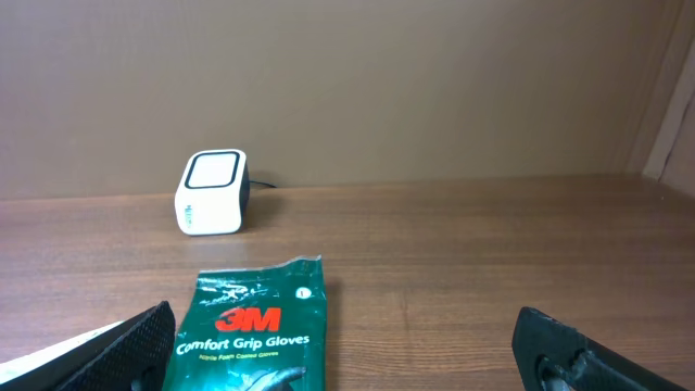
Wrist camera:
**What advance is still needed to bring the fingertips level with the scanner? In m, please. Digits only.**
0.365

**Left or right: where is the scanner relative to the jaws?**
left

